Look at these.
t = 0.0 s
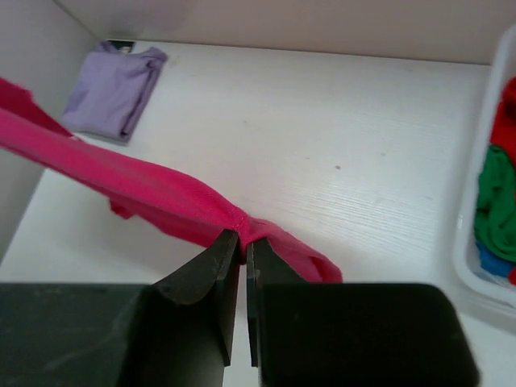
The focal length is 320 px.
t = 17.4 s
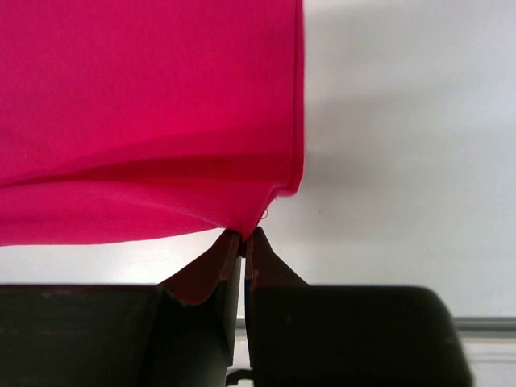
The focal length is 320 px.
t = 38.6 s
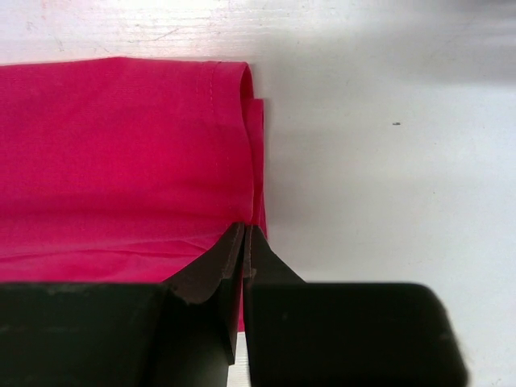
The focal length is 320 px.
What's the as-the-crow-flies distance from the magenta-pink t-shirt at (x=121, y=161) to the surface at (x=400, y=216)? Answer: 6.8 inches
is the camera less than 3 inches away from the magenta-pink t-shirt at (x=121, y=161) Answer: No
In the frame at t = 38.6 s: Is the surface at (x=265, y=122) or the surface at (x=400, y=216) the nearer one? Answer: The surface at (x=265, y=122)
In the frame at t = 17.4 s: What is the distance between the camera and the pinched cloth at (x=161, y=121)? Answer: 7.2 inches
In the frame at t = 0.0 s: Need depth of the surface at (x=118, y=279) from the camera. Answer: 24.9 inches
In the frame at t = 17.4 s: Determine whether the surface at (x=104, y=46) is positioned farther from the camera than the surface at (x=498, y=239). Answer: No
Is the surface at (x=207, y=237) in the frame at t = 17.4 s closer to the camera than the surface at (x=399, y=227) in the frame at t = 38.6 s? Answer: No
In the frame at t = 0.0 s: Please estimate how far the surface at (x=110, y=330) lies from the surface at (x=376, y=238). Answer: 19.5 inches
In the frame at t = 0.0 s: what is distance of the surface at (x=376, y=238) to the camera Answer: 19.1 inches
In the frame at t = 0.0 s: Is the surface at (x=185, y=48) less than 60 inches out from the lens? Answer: Yes
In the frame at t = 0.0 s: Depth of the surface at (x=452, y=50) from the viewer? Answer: 19.3 inches
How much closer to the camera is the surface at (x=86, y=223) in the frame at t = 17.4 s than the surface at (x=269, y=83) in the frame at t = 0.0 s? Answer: 16.0 inches
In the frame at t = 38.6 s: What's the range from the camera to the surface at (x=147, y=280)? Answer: 7.9 inches
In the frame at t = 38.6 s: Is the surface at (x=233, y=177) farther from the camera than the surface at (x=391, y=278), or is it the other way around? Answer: The surface at (x=391, y=278)
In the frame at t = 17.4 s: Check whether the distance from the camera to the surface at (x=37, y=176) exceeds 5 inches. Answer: Yes
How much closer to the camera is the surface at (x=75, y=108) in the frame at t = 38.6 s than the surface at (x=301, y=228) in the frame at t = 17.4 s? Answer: 3.3 inches
